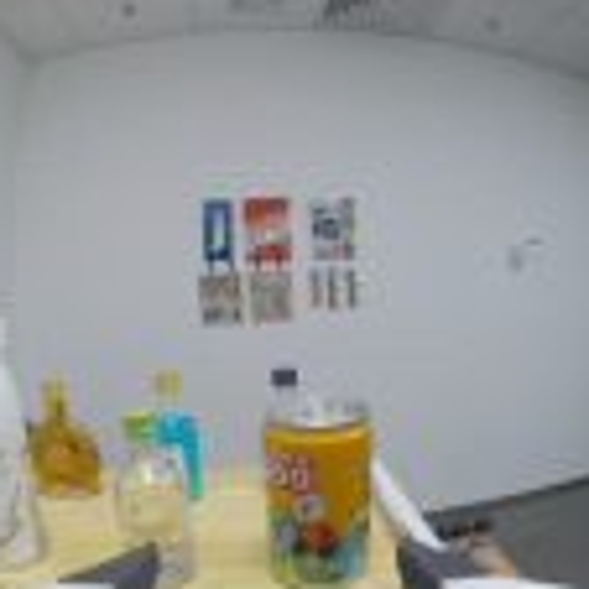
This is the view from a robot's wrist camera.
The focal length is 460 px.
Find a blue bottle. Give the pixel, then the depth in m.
(x=174, y=440), 0.30 meters
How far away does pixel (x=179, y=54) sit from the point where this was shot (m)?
1.99 meters
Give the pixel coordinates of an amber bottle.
(x=65, y=440)
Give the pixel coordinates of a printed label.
(x=315, y=497)
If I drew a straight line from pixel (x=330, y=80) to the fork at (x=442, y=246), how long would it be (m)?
Fork not found
